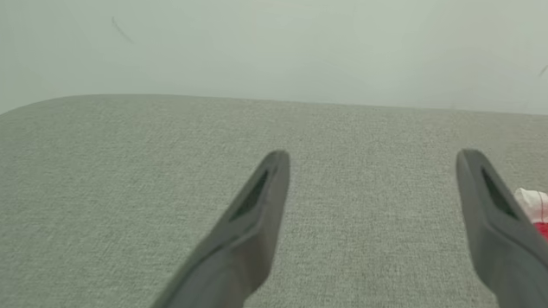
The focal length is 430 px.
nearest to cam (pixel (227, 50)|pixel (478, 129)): pixel (478, 129)
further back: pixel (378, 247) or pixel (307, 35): pixel (307, 35)
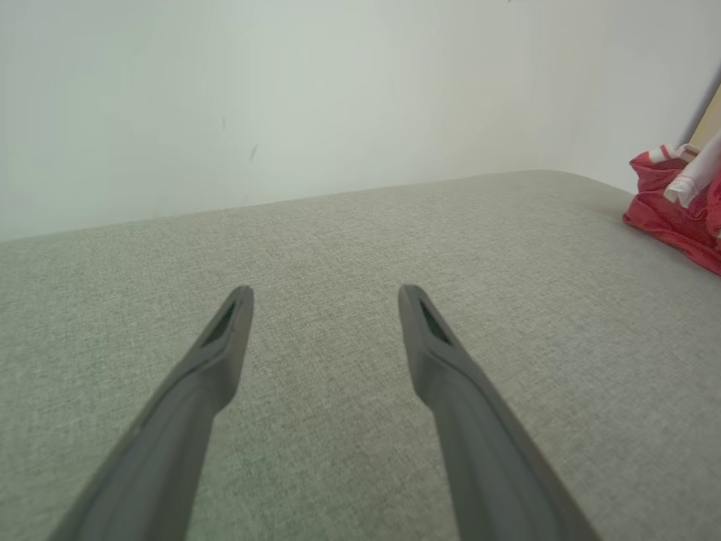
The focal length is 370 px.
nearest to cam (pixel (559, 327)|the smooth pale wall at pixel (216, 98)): pixel (559, 327)
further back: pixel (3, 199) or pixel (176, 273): pixel (3, 199)
